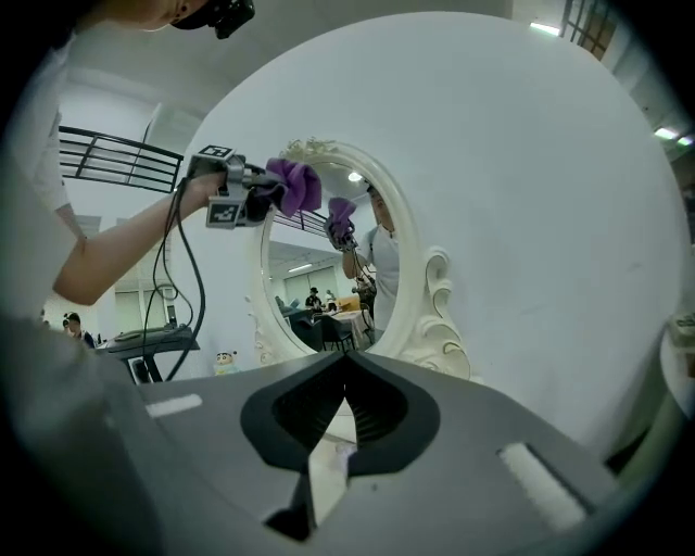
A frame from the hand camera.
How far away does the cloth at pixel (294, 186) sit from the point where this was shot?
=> 29.2 cm.
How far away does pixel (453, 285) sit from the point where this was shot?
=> 29.3 cm.
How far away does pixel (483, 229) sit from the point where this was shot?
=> 26.4 cm.
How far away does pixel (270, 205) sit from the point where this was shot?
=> 30.1 cm.
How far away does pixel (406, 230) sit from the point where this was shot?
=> 29.9 cm.
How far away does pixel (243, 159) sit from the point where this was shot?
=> 23.4 cm.
